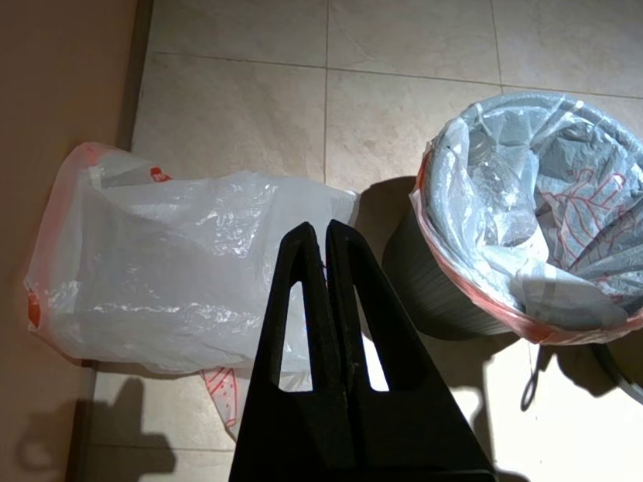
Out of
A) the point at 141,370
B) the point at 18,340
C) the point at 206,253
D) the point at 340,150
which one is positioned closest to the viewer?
the point at 18,340

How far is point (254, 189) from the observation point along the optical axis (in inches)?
22.51

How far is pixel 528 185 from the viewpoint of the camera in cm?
64.8

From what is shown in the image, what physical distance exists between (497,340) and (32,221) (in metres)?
0.644

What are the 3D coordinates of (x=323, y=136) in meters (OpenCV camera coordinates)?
(-0.001, -0.174, 0.864)

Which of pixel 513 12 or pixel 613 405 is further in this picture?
pixel 513 12

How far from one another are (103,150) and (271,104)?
37.8 cm

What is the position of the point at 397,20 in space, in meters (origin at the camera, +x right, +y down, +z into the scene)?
(0.139, -0.415, 0.990)

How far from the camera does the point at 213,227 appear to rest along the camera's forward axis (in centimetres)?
55.0

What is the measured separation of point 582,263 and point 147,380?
1.888 ft

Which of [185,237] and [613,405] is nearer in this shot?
[185,237]

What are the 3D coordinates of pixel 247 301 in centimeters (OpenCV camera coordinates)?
(-7.4, 6.0, 49.3)

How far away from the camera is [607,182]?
58.7cm

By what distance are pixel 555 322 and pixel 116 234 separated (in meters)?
0.412

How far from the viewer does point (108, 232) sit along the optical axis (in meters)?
0.471

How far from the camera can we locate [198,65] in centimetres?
87.1

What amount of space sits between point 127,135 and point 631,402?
858 millimetres

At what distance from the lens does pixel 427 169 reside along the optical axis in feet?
1.667

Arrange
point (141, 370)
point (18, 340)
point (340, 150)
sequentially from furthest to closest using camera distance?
1. point (340, 150)
2. point (141, 370)
3. point (18, 340)

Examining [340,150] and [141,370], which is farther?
[340,150]

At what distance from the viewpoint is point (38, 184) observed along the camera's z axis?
437mm

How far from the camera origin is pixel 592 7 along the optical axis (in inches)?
43.16

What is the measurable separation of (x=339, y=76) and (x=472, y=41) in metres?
0.282
